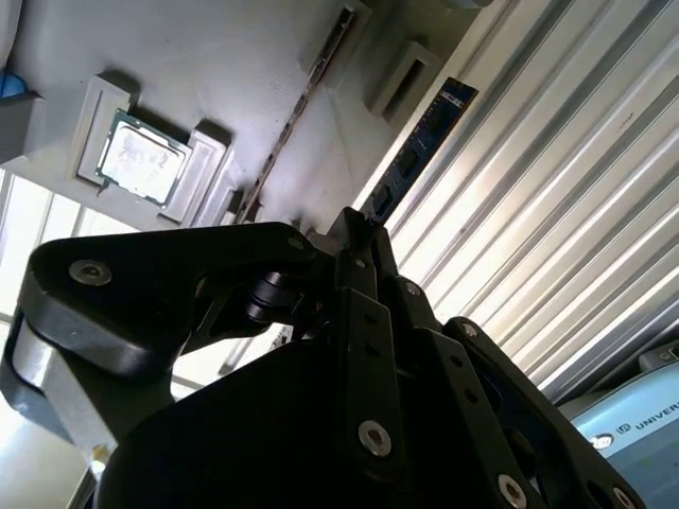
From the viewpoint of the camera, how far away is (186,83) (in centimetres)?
19.7

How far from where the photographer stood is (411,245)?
0.838 feet

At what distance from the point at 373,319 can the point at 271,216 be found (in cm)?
15.2

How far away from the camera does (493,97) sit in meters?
0.21

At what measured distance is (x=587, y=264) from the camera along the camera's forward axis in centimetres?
26.8

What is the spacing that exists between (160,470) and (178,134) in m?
0.19

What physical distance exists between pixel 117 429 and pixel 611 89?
255 millimetres

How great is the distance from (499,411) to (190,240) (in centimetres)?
8.3

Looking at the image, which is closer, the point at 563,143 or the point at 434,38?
the point at 434,38

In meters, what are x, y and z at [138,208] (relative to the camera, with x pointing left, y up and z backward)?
(0.109, 0.025, -0.227)

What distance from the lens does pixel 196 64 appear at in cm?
19.3

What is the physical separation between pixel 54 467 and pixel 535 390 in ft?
1.35

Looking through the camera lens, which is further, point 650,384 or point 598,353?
point 598,353

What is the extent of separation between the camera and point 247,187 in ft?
0.73

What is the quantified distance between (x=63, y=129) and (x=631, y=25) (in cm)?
28.0

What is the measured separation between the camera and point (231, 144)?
0.697 ft

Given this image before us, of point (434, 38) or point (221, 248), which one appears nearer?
point (221, 248)

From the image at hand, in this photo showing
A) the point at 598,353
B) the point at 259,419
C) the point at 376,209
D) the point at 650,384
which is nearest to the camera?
the point at 259,419

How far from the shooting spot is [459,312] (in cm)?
28.3

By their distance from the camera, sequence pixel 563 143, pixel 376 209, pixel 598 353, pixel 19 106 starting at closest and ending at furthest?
pixel 376 209
pixel 19 106
pixel 563 143
pixel 598 353

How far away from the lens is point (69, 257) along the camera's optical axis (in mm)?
73

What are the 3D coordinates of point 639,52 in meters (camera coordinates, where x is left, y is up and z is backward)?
(-0.148, 0.099, -0.205)

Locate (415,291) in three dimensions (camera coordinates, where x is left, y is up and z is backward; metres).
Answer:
(-0.023, -0.011, -0.125)
